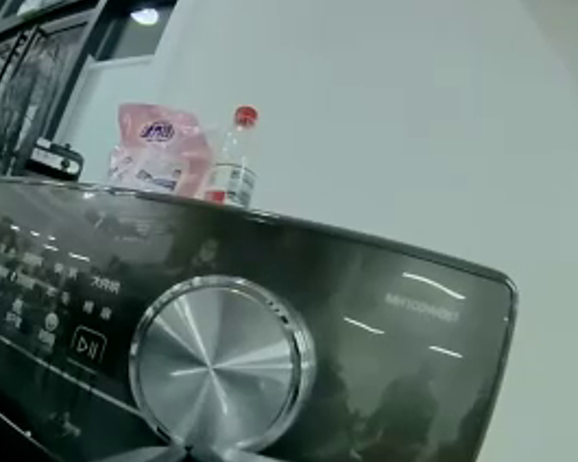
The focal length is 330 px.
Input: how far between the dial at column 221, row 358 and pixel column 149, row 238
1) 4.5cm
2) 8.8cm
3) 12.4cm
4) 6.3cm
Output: 4
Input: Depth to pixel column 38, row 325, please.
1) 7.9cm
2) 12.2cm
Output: 2
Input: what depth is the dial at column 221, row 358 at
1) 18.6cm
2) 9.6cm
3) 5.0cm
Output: 2
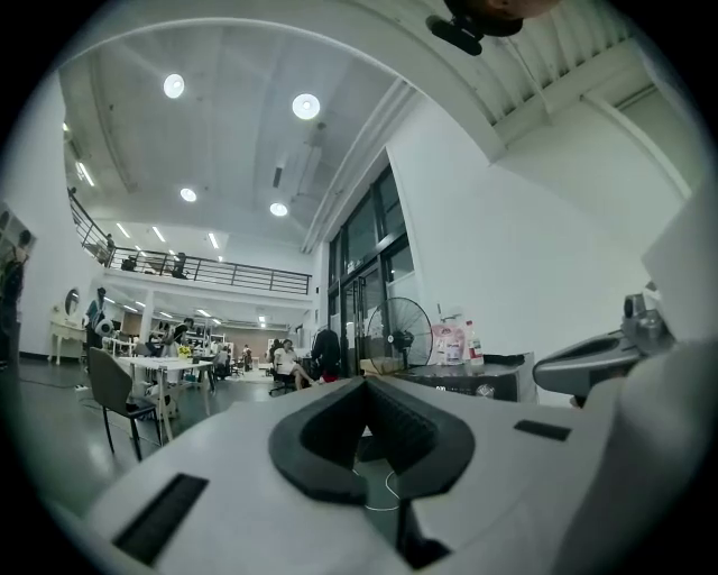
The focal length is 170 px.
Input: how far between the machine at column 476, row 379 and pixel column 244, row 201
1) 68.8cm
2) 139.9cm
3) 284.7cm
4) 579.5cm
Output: 4
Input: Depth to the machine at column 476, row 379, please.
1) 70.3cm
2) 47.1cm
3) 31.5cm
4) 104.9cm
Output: 2
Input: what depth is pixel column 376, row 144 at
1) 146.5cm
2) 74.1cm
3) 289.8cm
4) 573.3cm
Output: 3
